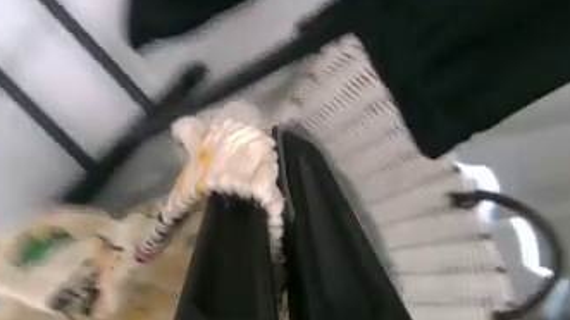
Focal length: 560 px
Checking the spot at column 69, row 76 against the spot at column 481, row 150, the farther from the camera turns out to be the spot at column 481, row 150.
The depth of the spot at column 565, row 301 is 157.3 centimeters.
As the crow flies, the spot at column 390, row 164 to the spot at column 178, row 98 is 40.0 centimeters.
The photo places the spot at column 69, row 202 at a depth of 78.8 centimeters.
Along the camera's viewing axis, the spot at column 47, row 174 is 78.1 centimeters out.
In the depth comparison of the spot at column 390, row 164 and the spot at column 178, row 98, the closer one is the spot at column 390, row 164.
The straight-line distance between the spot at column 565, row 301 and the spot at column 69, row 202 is 135.4 centimeters.
